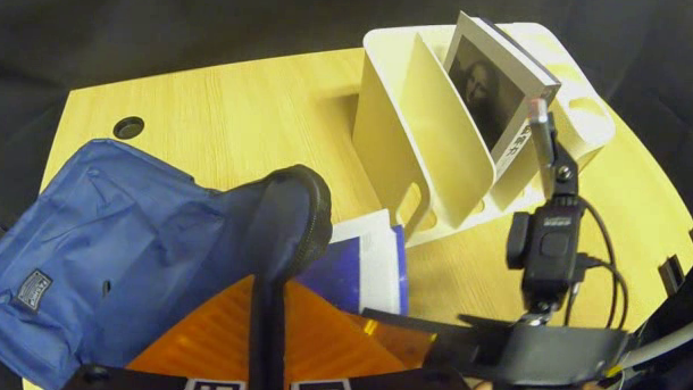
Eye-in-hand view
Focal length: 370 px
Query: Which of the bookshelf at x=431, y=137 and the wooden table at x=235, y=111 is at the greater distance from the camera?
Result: the wooden table
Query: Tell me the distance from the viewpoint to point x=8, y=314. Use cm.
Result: approx. 22.6 centimeters
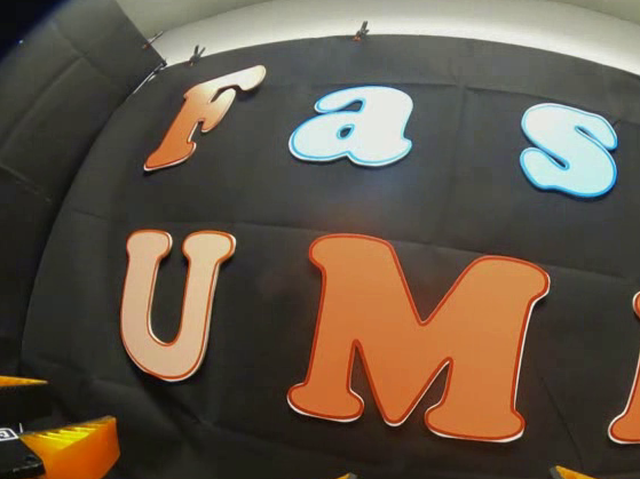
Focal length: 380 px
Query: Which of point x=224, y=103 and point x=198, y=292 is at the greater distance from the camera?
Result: point x=224, y=103
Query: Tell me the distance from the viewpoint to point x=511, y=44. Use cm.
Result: approx. 70.1 centimeters
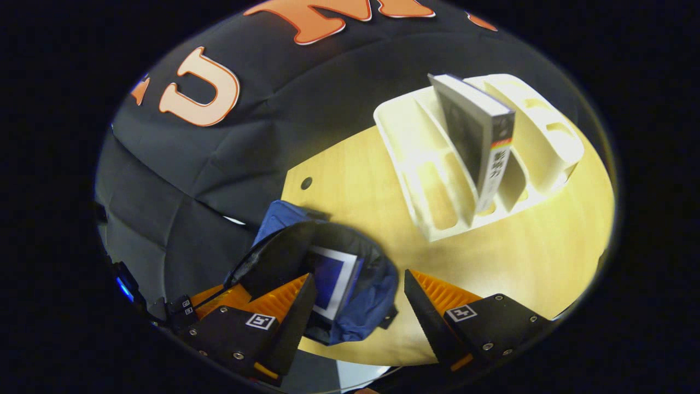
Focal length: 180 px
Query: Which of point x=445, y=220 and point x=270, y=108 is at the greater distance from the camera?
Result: point x=270, y=108
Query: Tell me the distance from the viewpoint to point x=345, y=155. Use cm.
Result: approx. 56.4 centimeters
